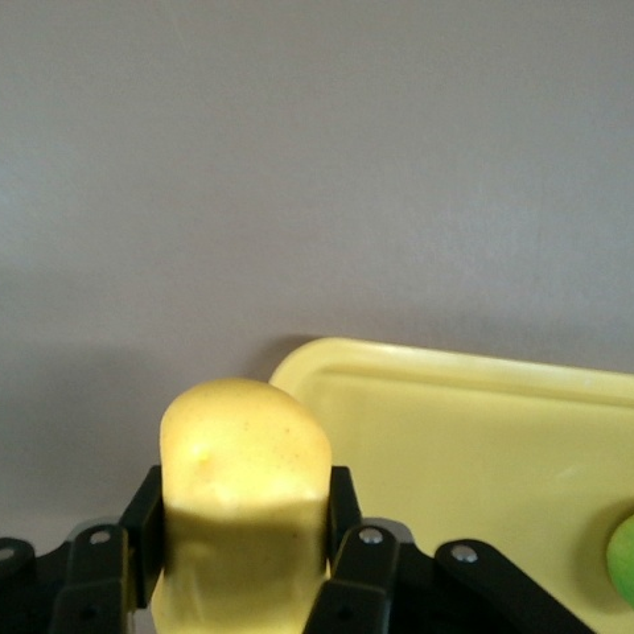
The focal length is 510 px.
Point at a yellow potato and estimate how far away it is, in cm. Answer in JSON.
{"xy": [245, 489], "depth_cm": 13.0}
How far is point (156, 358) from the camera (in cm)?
26.9
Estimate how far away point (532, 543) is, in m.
0.299
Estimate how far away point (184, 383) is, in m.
0.272
